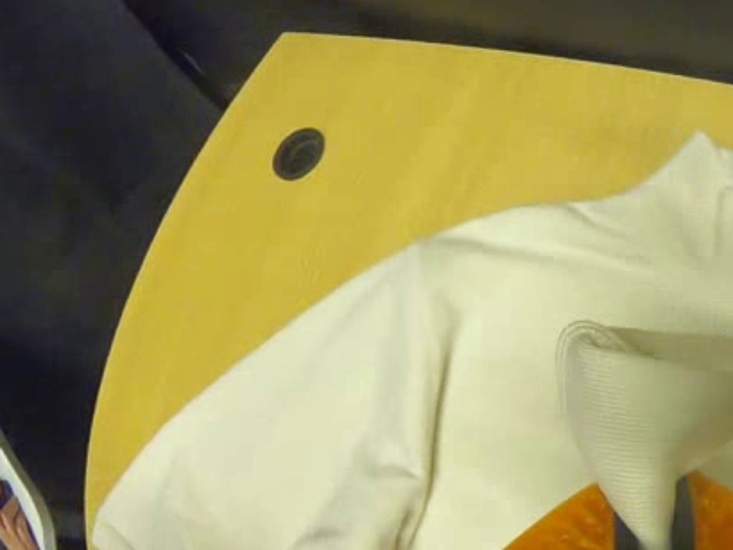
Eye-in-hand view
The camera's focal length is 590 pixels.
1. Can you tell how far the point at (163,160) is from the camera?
696mm
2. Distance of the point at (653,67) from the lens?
393mm
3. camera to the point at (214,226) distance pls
568mm
